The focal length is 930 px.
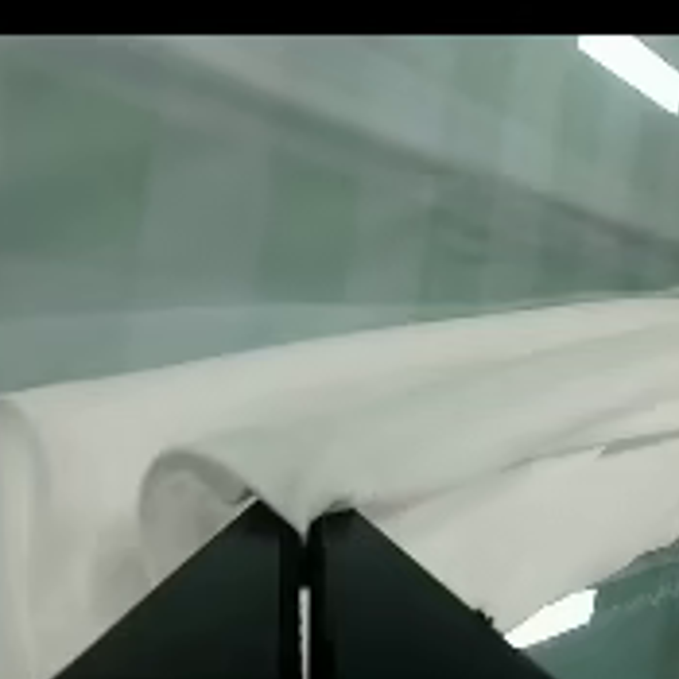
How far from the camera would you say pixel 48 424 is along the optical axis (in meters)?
0.206

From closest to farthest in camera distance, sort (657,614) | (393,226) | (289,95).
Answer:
(289,95) → (393,226) → (657,614)

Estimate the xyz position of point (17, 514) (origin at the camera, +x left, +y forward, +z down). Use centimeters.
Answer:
(7.1, 20.3, 3.9)

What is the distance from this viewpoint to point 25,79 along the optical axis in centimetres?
19.3

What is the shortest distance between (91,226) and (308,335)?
0.266 feet

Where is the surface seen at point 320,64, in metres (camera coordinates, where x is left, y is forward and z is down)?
(0.005, 0.262, -0.077)

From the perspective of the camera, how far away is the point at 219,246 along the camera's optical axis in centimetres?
24.0

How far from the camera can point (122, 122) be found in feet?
0.699

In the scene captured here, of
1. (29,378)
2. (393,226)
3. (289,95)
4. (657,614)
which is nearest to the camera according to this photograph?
(29,378)

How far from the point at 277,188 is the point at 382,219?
0.048 m

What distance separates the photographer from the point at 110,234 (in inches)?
8.42

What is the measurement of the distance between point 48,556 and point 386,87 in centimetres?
16.8

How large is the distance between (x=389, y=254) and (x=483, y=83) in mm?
76

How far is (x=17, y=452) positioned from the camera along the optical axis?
20.2 cm

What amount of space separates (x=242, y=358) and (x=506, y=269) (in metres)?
0.140

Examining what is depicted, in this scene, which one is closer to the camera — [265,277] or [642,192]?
[265,277]

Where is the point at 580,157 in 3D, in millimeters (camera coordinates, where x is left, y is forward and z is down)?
(-99, 389, -75)

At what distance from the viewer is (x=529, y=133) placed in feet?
1.164

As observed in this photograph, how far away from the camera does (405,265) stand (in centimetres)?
30.4

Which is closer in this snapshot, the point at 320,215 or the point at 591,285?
the point at 320,215

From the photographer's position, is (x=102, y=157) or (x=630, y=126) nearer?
(x=102, y=157)

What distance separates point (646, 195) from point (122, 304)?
305 mm

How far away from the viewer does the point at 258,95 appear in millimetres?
246
